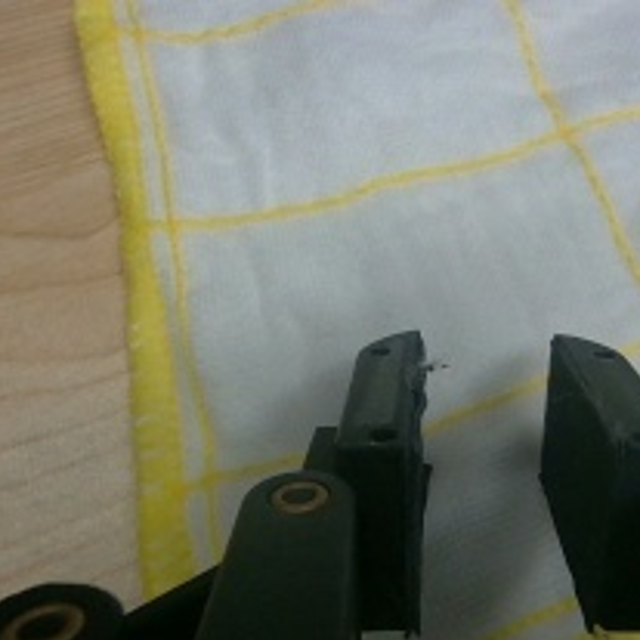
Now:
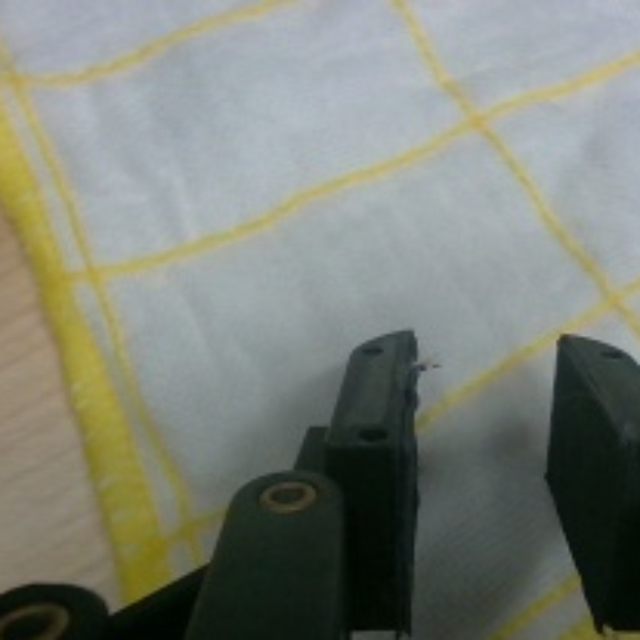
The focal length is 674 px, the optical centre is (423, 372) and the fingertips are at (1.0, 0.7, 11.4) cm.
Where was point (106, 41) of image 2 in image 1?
[229, 8]
